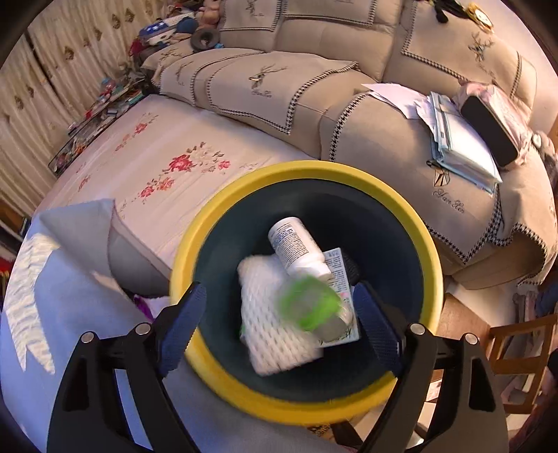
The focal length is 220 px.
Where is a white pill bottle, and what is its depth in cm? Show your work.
Location: (293, 244)
Edge pixels: (280, 220), (312, 276)
Span in pixels = √((312 − 280)² + (276 − 220)²) = 64 px
Real span ≈ 7.2 cm
Distance = focal length × real span ÷ span in pixels = 220 × 7.2 ÷ 64 = 24.8 cm
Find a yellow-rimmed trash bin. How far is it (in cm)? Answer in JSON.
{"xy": [345, 208], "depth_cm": 22.1}
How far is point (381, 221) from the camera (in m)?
0.200
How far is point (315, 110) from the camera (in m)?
0.643
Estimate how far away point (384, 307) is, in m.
0.082
